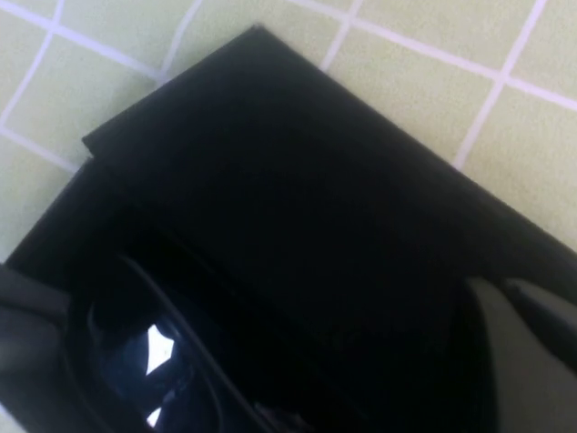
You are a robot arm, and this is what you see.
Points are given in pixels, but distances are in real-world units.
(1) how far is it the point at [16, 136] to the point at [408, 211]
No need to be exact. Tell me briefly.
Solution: 14 cm
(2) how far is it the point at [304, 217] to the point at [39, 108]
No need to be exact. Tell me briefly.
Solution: 11 cm
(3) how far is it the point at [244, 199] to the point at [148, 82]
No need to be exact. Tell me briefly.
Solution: 7 cm
